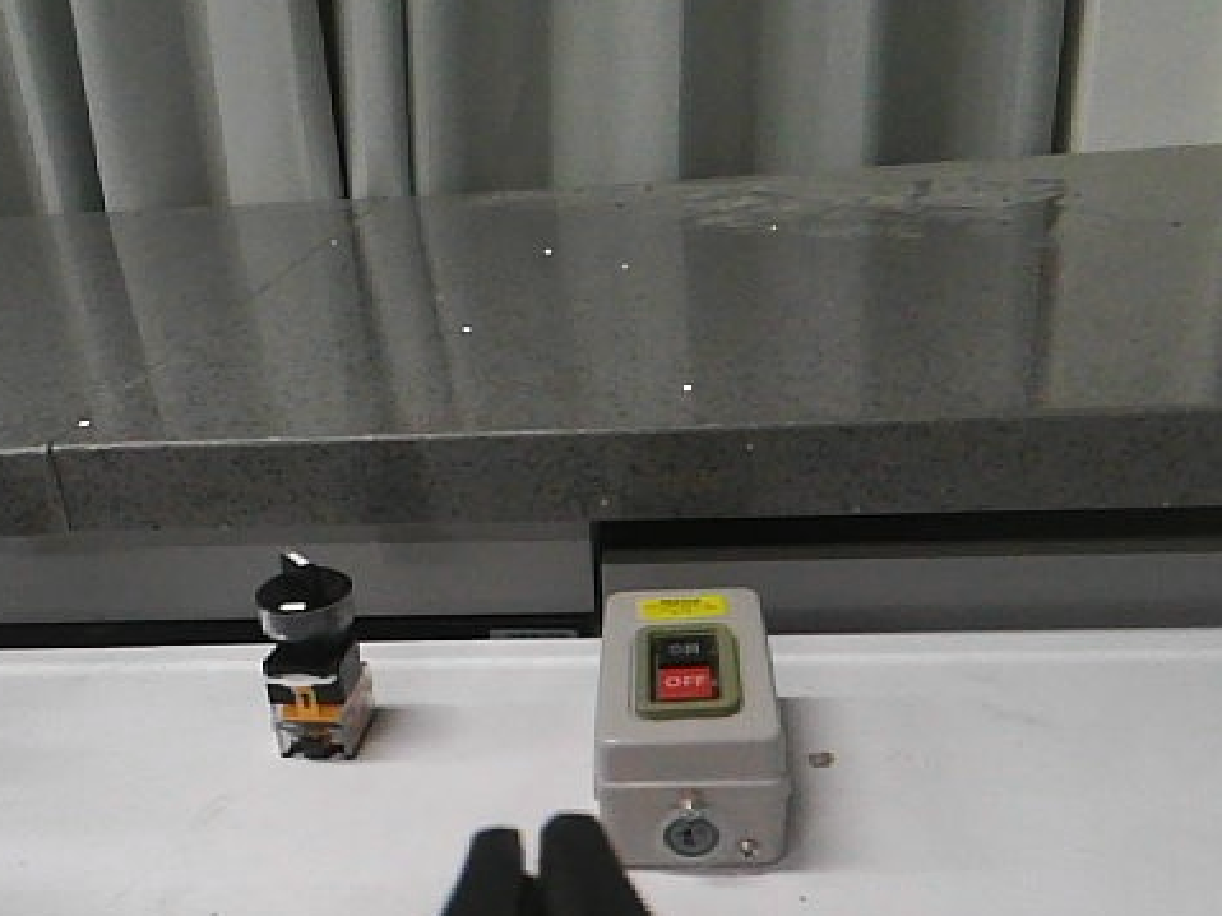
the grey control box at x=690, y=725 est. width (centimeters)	5.5
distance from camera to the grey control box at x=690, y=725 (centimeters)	38.2
